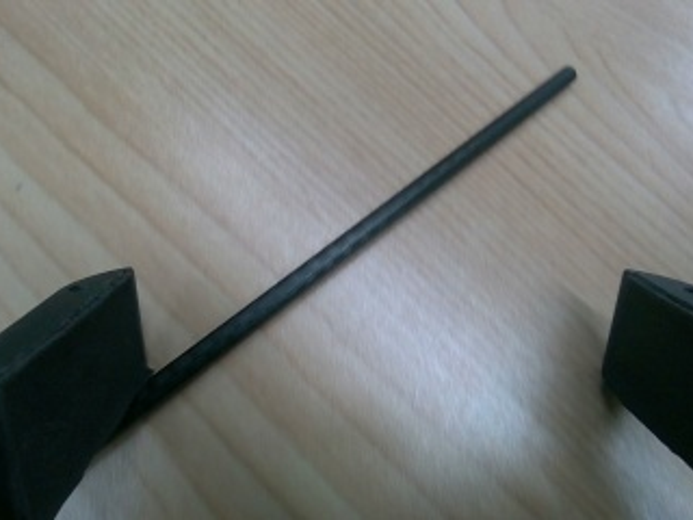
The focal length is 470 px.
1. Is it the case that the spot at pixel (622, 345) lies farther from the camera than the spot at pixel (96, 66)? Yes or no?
No.
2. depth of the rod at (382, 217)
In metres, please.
0.106
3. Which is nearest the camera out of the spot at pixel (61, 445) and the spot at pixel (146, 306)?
spot at pixel (61, 445)
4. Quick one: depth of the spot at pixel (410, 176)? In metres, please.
0.111
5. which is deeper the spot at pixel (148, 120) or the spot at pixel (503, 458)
spot at pixel (148, 120)
